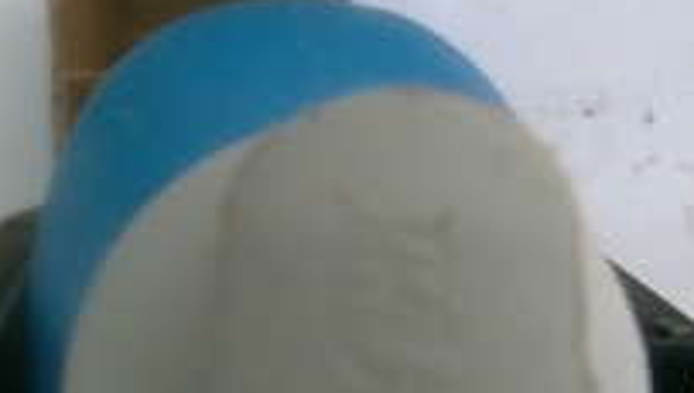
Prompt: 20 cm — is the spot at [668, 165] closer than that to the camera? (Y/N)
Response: N

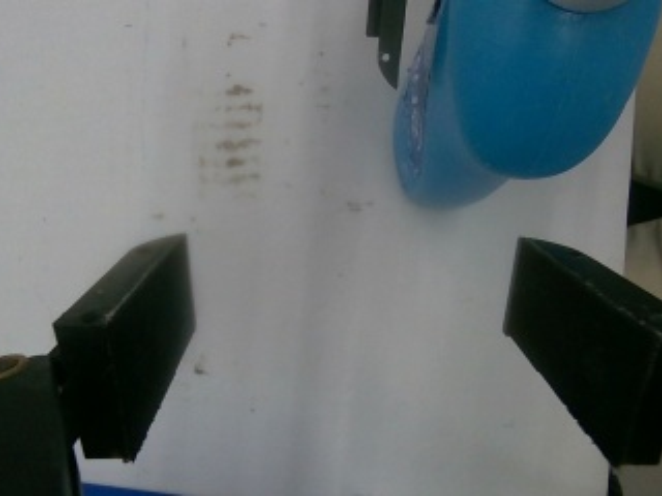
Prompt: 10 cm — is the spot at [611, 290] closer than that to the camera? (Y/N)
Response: Y

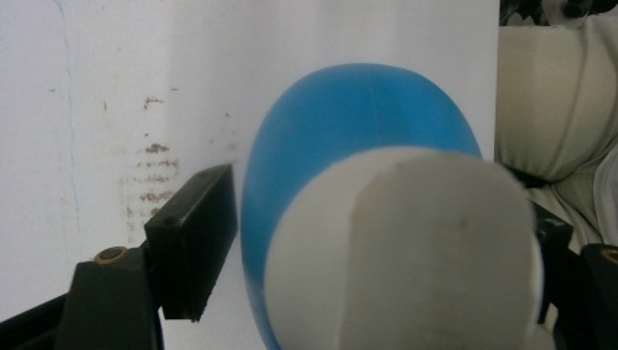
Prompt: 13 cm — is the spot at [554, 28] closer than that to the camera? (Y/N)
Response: N

